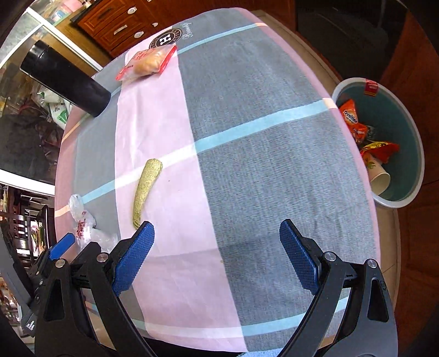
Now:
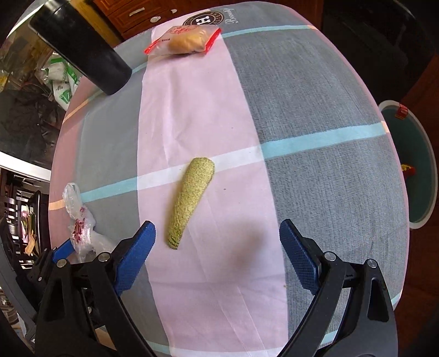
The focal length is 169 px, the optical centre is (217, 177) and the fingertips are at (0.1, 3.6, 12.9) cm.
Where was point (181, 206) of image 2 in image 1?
[138, 195]
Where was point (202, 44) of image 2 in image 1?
[157, 66]
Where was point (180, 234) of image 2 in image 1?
[139, 217]
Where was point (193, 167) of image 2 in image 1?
[146, 166]
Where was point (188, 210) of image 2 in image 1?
[141, 198]
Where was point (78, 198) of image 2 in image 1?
[80, 205]
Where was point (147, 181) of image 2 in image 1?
[121, 181]
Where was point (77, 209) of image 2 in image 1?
[79, 213]
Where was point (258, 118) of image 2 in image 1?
[194, 121]
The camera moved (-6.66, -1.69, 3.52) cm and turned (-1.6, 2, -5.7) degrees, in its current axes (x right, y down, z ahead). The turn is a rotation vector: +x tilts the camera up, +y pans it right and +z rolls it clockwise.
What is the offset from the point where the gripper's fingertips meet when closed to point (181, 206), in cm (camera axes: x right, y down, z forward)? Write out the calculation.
Match in image 1: (138, 195)
Lens distortion: too large to triangulate
Depth ≈ 13.8 cm
Right of the camera = (x - centre x) * depth / focal length = (181 - 217) * 13.8 / 169 = -2.9 cm
Down from the camera = (y - centre y) * depth / focal length = (206 - 177) * 13.8 / 169 = 2.4 cm
From the fingertips = (right, down, depth) - fingertips = (-2.9, 2.4, 13.8) - (0.1, 3.6, 12.9) = (-3.0, -1.2, 0.9) cm
If I closed now, would that point be between the fingertips? maybe
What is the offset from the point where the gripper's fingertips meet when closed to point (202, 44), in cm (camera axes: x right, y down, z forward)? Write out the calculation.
Match in image 1: (157, 66)
Lens distortion: too large to triangulate
Depth ≈ 18.0 cm
Right of the camera ≈ -2.1 cm
Down from the camera ≈ -18.3 cm
From the fingertips = (right, down, depth) - fingertips = (-2.1, -18.3, 18.0) - (0.1, 3.6, 12.9) = (-2.2, -21.9, 5.1) cm
If I closed now, would that point be between the fingertips? no
